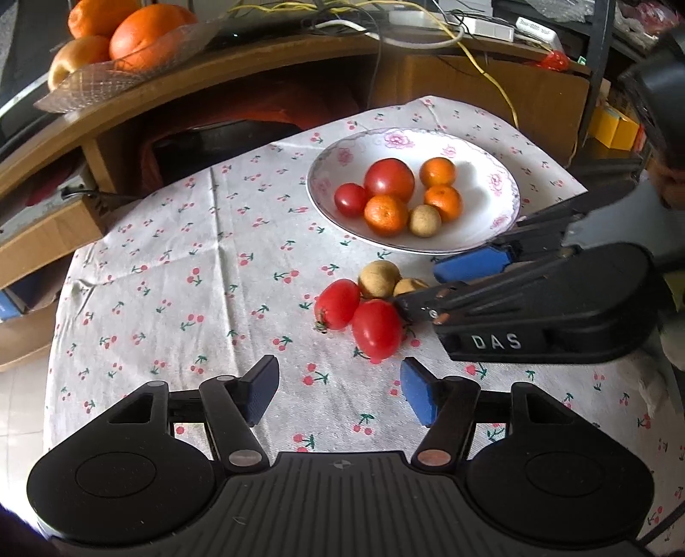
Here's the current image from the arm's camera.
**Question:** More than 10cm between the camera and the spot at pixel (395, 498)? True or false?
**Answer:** False

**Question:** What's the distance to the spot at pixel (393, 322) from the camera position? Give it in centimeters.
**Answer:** Around 18.1cm

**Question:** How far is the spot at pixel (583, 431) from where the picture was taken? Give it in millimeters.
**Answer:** Around 58mm

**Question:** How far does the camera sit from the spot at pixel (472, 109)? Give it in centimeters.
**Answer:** Around 36.1cm

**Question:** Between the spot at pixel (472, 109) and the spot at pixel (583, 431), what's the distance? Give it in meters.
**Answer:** Around 0.430m

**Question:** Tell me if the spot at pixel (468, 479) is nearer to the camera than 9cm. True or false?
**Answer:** True

